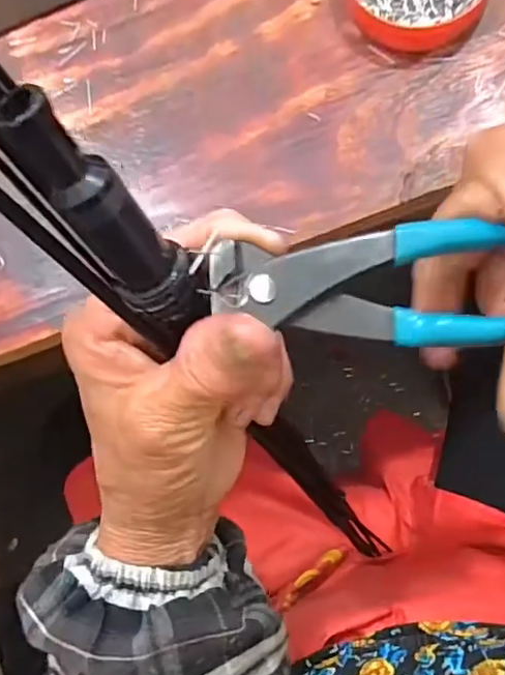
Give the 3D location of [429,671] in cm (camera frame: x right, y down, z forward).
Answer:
(8.1, 15.3, 24.4)

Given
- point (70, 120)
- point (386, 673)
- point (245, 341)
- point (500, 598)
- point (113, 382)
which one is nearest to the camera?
point (245, 341)

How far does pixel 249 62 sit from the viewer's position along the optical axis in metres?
0.350

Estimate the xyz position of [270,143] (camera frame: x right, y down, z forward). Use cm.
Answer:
(1.2, -10.0, 33.7)

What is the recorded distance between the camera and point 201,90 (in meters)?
0.351

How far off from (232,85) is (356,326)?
197mm

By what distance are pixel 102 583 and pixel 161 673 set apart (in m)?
0.043

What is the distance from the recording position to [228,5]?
1.180 feet

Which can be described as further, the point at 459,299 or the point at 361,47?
the point at 361,47

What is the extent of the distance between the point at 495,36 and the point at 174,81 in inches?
6.72

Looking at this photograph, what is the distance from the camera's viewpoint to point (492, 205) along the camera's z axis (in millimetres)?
198

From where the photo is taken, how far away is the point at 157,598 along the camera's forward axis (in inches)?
9.26

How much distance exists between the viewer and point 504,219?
19.7 centimetres

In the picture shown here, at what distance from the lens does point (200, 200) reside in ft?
1.089

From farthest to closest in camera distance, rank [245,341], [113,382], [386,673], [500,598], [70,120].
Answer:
[70,120] → [500,598] → [386,673] → [113,382] → [245,341]

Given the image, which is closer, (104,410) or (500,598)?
(104,410)

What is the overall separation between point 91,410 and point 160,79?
0.211 metres

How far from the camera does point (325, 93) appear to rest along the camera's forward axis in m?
0.336

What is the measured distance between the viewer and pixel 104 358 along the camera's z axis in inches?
8.58

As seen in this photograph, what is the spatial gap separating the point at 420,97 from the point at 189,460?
231 mm

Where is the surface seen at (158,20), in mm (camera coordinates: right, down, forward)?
(-48, -168, 365)

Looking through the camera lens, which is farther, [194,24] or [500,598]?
[194,24]
